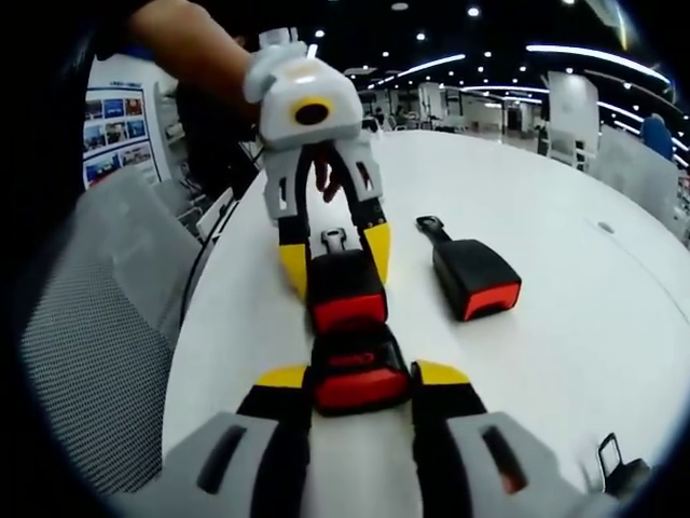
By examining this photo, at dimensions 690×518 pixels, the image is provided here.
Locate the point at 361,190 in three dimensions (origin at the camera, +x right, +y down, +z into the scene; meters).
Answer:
(0.007, -0.058, 0.171)

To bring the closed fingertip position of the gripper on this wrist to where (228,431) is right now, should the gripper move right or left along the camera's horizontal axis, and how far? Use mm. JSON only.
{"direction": "left", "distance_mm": 42}

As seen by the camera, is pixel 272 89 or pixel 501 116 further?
pixel 501 116

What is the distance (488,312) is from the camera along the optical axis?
5.38 inches

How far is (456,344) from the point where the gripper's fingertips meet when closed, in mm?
64

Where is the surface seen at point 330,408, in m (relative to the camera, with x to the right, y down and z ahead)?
(-0.011, 0.071, 0.097)

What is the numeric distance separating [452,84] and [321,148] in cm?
666.4

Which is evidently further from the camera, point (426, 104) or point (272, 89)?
point (426, 104)

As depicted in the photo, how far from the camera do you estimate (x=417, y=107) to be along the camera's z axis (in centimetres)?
485.2

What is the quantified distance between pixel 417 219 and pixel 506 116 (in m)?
6.539

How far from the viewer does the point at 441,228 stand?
0.235 metres

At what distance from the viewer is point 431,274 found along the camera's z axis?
0.618ft

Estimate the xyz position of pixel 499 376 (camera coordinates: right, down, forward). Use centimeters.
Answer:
(8.9, 6.7, 10.5)

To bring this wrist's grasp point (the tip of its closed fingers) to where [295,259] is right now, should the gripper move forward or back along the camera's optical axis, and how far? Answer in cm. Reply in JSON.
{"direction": "forward", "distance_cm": 4.2}

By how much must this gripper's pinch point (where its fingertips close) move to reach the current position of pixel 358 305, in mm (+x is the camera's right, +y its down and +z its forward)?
(-1, -37, 10)

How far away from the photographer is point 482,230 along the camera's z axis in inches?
9.22

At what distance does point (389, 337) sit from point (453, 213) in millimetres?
221

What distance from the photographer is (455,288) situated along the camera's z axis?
143 millimetres

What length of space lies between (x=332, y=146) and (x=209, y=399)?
0.213 metres

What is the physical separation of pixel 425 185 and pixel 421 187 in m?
0.016

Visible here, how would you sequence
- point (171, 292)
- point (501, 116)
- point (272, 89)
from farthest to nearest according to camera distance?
point (501, 116)
point (171, 292)
point (272, 89)

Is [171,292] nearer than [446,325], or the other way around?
[446,325]

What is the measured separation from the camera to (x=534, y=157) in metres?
0.627

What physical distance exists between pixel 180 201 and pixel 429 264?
2219mm

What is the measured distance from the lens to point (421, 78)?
435.5 cm

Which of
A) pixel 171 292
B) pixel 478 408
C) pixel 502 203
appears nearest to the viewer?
pixel 478 408

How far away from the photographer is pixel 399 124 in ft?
15.505
